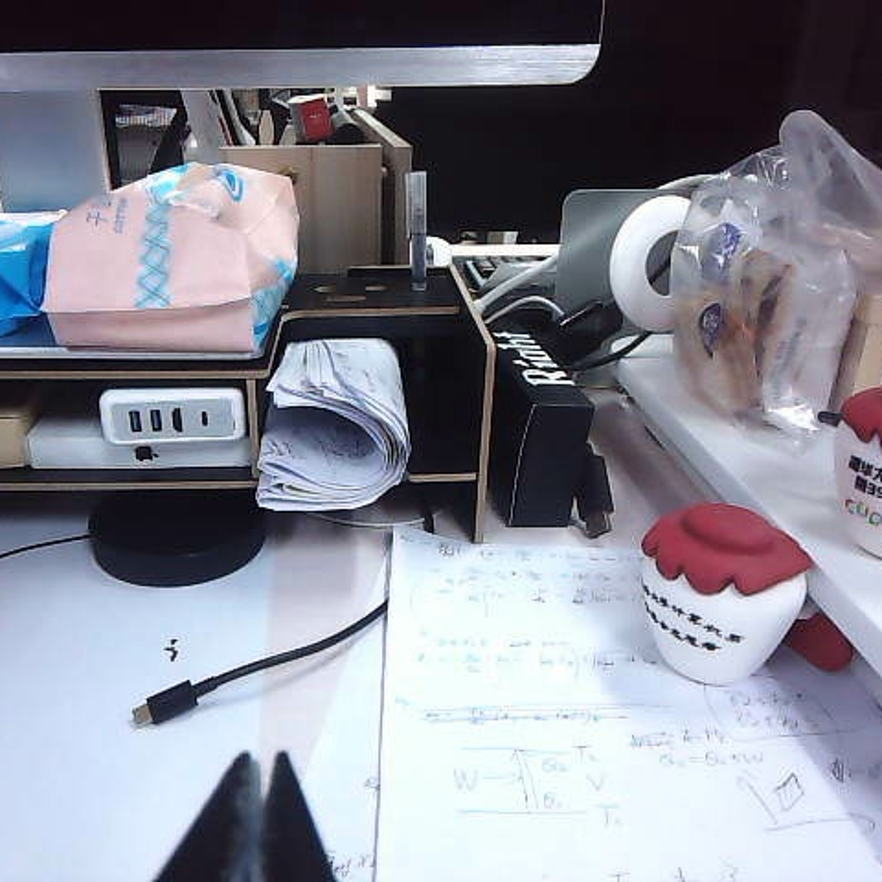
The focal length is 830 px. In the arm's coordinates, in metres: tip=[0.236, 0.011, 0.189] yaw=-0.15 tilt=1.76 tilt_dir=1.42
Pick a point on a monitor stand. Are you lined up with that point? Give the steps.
Monitor stand: at (175, 541)
Where the gripper would land if lowered straight down: below the picture
Error right in the picture ≈ -0.091 m
Error up in the picture ≈ 0.325 m
Picture right, in the arm's axes = (cos(yaw), sin(yaw)) = (cos(-0.15), sin(-0.15)) = (0.989, -0.149)
Picture up, in the arm's axes = (-sin(yaw), cos(yaw)) = (0.149, 0.989)
Move = error right · picture right + error up · picture up = -0.091 · (0.989, -0.149) + 0.325 · (0.149, 0.989) = (-0.042, 0.335) m
Goal = tip + move = (0.236, 0.011) + (-0.042, 0.335) = (0.194, 0.346) m
Length of the move = √((-0.042)² + 0.335²) = 0.338 m
Lined up (within 0.02 m)? 0.338 ≥ 0.02, so no
